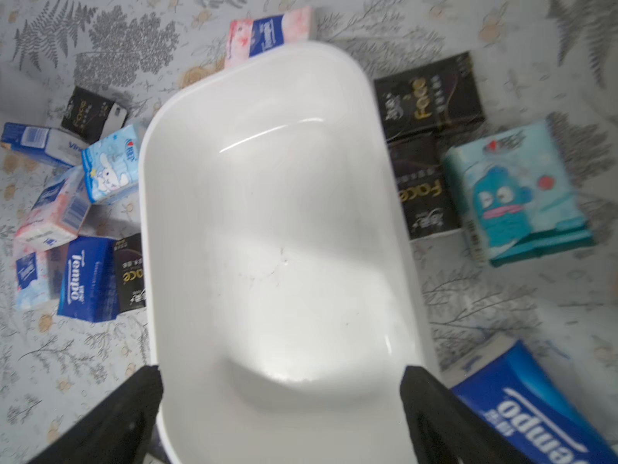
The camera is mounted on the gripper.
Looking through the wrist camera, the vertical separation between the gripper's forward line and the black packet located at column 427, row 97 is nine centimetres up.
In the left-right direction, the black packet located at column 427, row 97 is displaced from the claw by ten centimetres right.
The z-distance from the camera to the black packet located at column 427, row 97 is eighteen centimetres.
